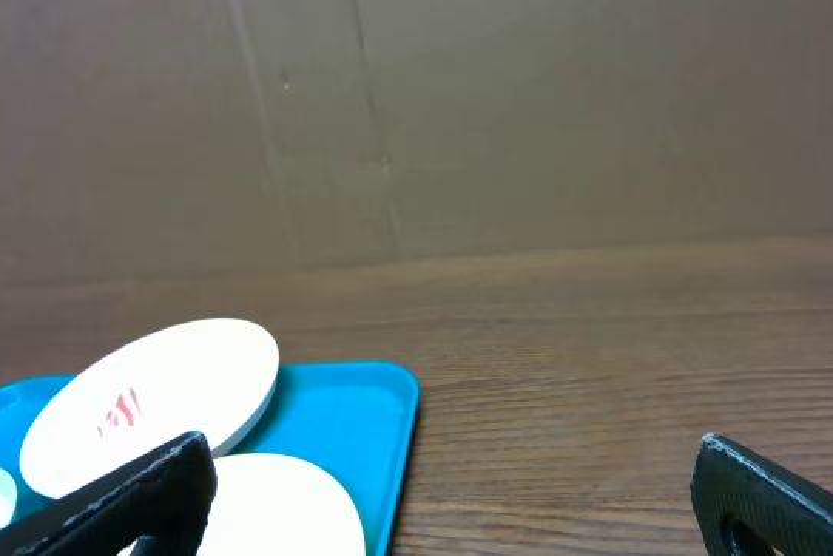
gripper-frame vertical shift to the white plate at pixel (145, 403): 197mm down
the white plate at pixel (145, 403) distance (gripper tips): 413mm
